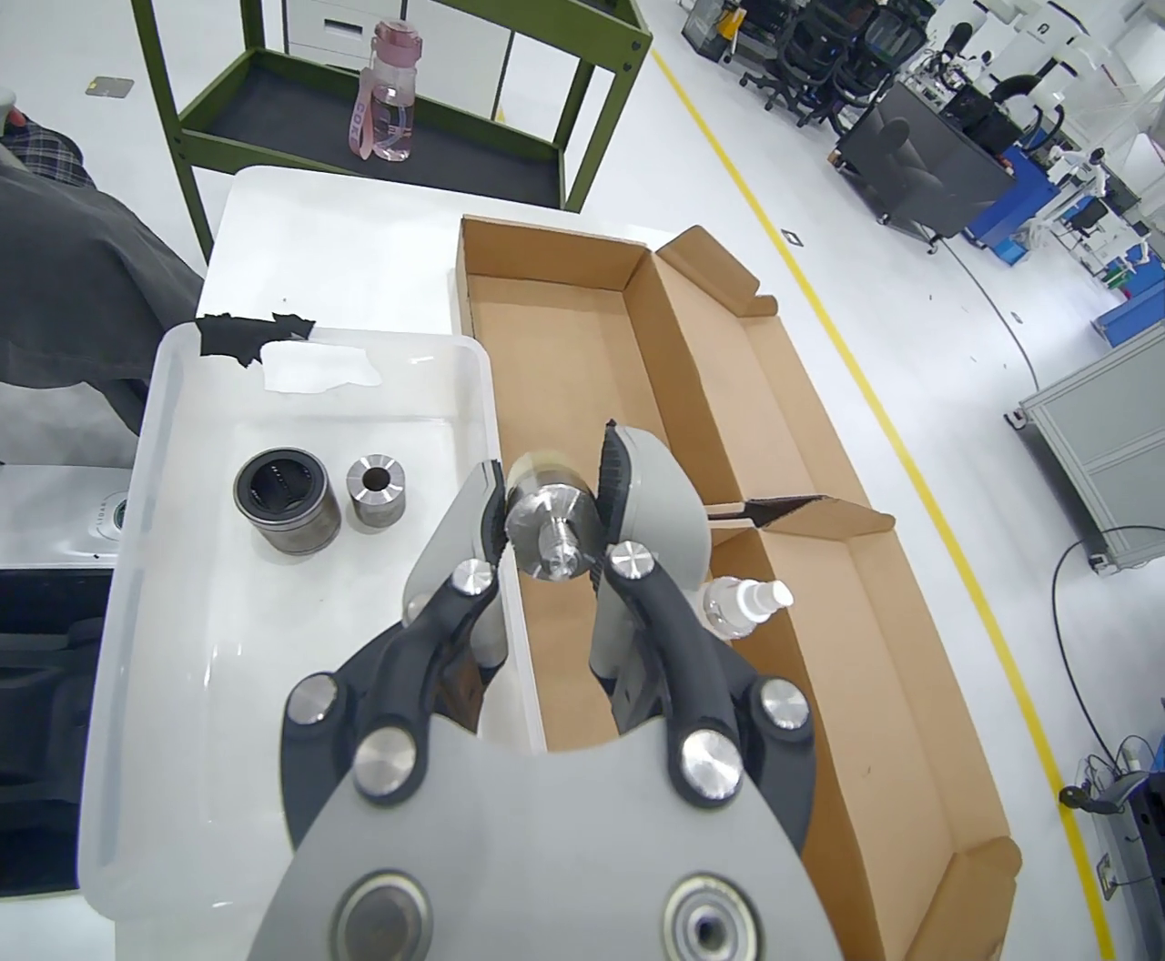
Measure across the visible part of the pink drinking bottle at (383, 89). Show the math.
Real size ≈ 9.5 cm
Opposite edges: (358, 87), (415, 93)
Size in the image = √((415 − 358)² + (93 − 87)²) = 57 px
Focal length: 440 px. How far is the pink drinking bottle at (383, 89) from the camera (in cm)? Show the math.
Depth = focal length × real size / size in the image = 440 × 9.5 / 57 = 73.3 cm
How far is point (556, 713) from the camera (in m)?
0.310
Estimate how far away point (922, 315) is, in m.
2.373
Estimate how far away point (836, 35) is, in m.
2.637
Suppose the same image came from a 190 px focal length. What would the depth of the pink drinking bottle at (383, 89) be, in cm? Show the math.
Depth = focal length × real size / size in the image = 190 × 9.5 / 57 = 31.7 cm
